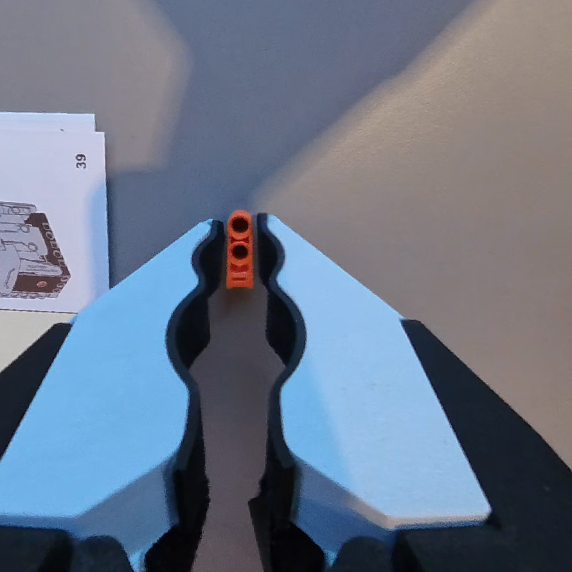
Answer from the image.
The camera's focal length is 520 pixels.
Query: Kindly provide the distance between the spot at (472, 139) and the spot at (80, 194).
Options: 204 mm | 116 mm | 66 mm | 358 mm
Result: 116 mm
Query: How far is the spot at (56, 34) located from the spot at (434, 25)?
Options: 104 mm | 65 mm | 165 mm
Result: 104 mm
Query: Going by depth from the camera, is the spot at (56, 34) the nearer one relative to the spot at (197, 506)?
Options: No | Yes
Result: No
